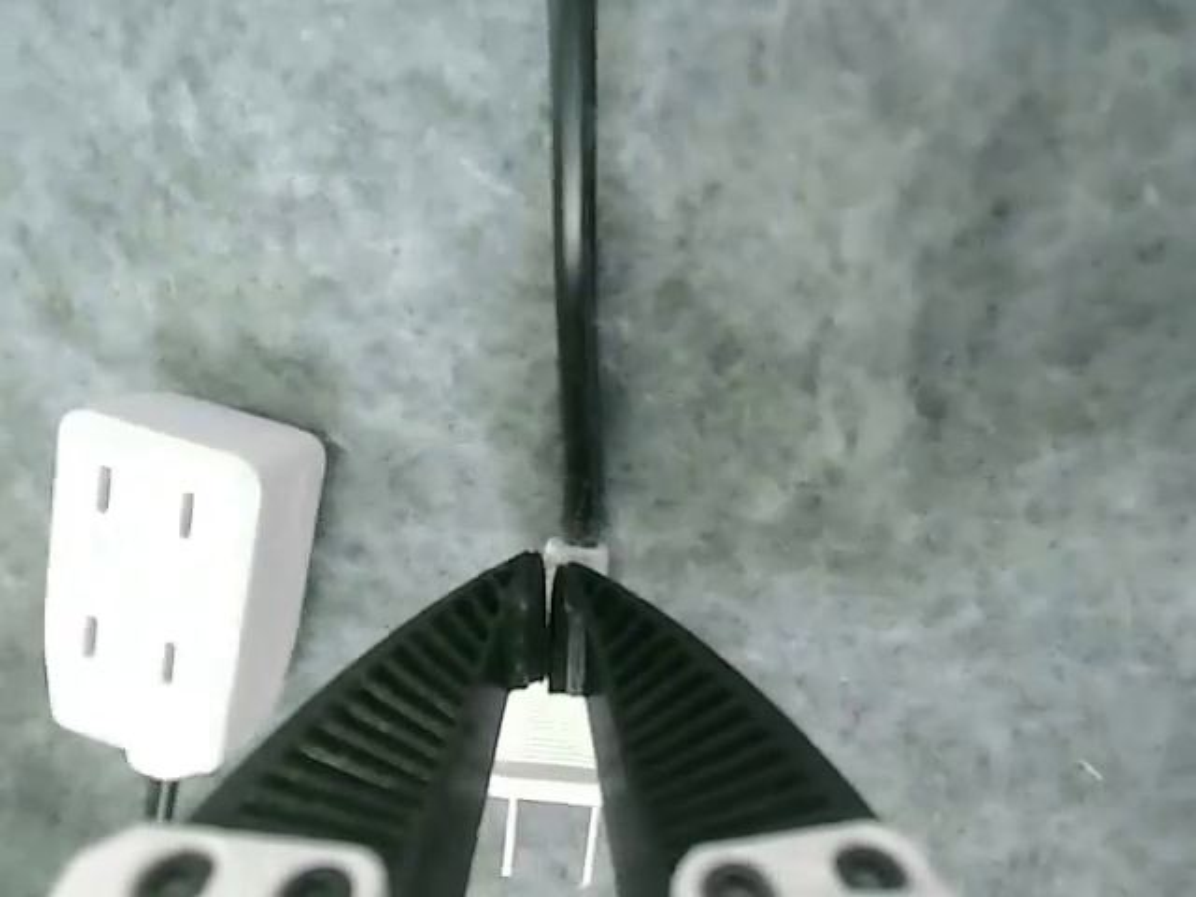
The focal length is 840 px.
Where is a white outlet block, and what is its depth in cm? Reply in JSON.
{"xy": [170, 582], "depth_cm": 11.1}
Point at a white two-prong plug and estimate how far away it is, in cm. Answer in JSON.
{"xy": [546, 750], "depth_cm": 12.6}
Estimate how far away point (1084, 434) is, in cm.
10.9
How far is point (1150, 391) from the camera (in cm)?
10.6
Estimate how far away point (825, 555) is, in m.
0.119
